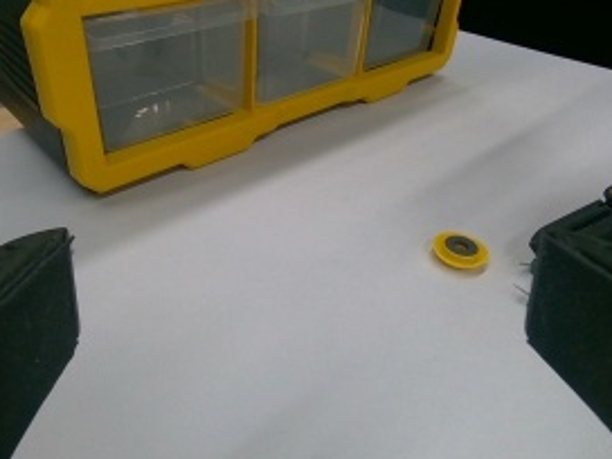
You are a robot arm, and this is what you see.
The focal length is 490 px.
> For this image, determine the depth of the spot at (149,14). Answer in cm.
That's 26 centimetres.
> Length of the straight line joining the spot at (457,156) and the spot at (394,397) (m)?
approx 0.23 metres
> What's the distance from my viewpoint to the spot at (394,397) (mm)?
204 millimetres.
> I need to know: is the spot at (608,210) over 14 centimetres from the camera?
yes
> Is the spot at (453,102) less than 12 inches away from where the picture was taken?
no
